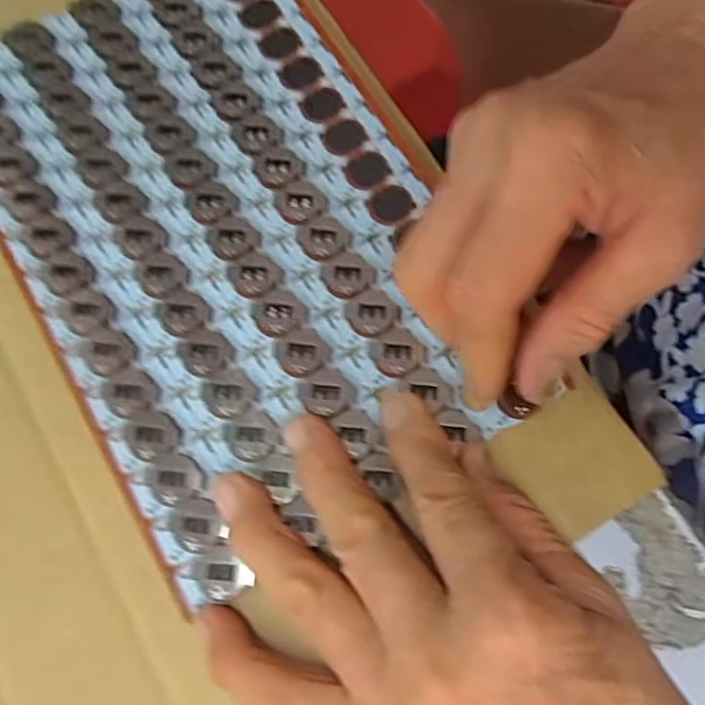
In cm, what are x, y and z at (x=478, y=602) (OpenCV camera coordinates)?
(3.2, 6.3, 16.7)

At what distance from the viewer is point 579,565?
197 mm

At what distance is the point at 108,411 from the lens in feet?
0.805

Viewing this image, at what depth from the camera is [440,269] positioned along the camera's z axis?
20.4 cm

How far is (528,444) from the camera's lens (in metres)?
0.238

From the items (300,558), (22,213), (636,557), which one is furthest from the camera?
(22,213)

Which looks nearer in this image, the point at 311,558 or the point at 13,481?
the point at 311,558

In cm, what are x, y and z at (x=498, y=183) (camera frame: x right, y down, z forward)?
(4.0, -4.6, 18.6)

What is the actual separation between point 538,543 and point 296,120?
191mm

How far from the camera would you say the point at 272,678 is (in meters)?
0.197

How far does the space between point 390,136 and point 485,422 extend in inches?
4.86

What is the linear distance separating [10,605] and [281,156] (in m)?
0.189

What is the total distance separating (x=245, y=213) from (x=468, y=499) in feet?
0.474

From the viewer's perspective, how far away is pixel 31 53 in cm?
29.5

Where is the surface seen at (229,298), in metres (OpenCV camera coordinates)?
(-0.046, -0.020, 0.259)

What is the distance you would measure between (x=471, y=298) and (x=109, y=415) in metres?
0.135

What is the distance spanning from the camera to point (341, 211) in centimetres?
26.9

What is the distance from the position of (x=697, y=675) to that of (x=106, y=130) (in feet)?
0.976

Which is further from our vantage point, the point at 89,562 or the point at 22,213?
the point at 22,213

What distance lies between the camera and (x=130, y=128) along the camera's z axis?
0.285 meters

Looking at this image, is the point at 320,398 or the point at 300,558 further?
the point at 320,398

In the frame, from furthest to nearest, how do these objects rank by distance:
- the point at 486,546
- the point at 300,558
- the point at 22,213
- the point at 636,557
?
the point at 22,213 > the point at 636,557 > the point at 300,558 > the point at 486,546

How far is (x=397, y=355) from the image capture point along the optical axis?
24.5cm
